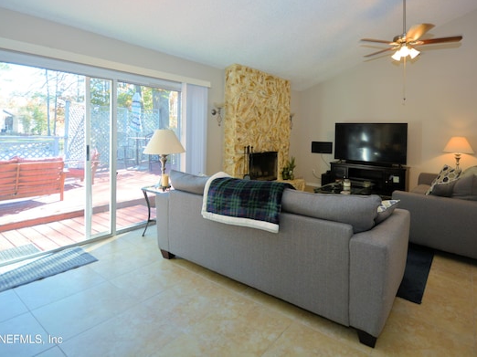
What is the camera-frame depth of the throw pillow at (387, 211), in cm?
199.3
